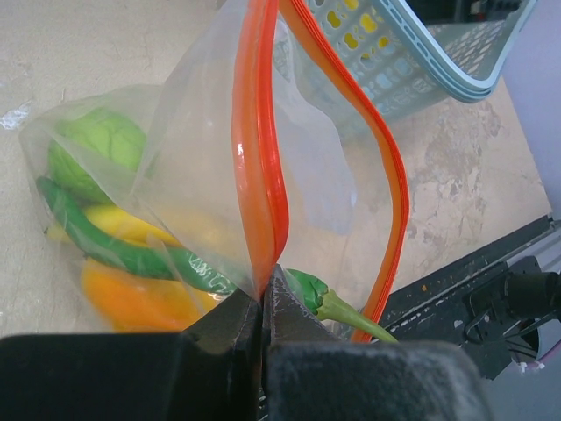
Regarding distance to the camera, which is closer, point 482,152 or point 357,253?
point 357,253

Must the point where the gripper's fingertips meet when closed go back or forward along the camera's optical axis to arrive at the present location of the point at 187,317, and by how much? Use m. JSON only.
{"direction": "forward", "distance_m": 0.080}

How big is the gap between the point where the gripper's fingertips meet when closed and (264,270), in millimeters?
29

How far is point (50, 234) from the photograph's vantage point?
0.252 metres

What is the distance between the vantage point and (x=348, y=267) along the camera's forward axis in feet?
1.257

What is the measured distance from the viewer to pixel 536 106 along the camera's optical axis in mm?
657

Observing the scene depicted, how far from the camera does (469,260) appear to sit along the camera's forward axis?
0.490m

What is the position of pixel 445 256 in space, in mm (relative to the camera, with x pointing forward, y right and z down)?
(467, 222, 59)

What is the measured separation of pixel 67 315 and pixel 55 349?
265 millimetres

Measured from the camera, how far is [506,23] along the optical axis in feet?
1.163

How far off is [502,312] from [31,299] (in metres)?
0.553

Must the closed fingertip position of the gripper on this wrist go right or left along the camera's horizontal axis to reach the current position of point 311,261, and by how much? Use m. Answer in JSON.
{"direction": "right", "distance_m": 0.036}

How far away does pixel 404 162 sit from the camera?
0.464m

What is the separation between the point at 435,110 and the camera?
20.80 inches

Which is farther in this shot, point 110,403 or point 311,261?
point 311,261

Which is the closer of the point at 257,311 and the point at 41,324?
the point at 257,311

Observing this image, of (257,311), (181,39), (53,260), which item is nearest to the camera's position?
(257,311)

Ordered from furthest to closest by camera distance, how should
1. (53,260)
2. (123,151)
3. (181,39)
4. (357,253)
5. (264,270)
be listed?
(357,253)
(181,39)
(53,260)
(123,151)
(264,270)

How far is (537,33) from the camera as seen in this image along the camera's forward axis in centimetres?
63.5

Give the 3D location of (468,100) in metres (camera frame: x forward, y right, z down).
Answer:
(0.262, 0.142, -0.088)

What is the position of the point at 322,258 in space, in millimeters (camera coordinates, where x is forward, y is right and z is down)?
(369, 40, 48)

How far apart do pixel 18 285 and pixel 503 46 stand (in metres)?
0.439

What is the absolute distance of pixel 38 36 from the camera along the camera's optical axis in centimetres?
28.0

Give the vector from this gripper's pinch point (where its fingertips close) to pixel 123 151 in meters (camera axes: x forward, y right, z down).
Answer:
(0.082, -0.102, -0.067)

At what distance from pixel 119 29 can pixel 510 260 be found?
0.612 meters

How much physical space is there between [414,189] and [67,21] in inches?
16.71

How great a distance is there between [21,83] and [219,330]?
11.80 inches
